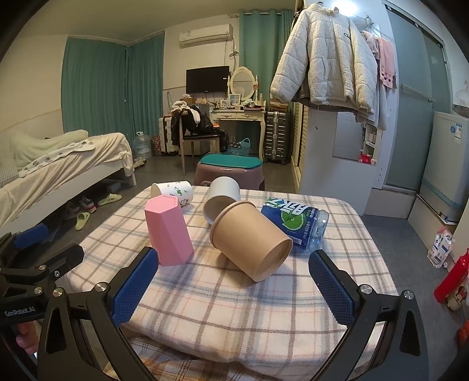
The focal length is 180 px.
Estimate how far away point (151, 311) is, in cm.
17.6
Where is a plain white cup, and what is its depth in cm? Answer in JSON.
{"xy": [223, 191], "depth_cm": 33.0}
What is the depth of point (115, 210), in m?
1.295
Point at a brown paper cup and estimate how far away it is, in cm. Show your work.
Location: (241, 232)
Opposite edges: (231, 261), (268, 218)
Size in the image = sqrt((268 - 231)^2 + (261 - 218)^2) = 57 px
True size: about 7.4 cm
Distance = focal length * true size / size in the image = 180 * 7.4 / 57 = 23.4 cm
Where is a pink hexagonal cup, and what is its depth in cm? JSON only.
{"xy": [170, 238], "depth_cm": 23.3}
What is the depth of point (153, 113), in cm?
295.0
